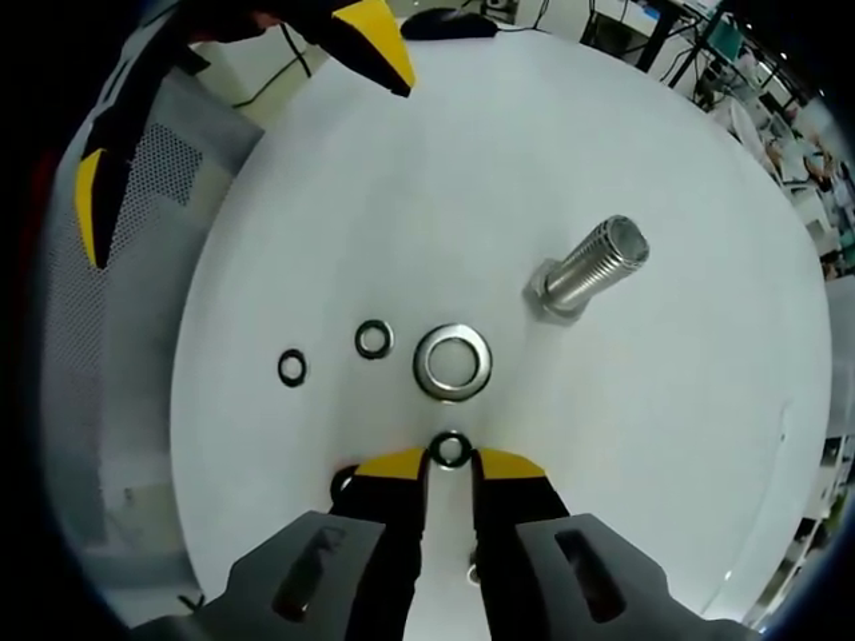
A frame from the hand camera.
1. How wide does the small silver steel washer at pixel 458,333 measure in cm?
About 3.7 cm
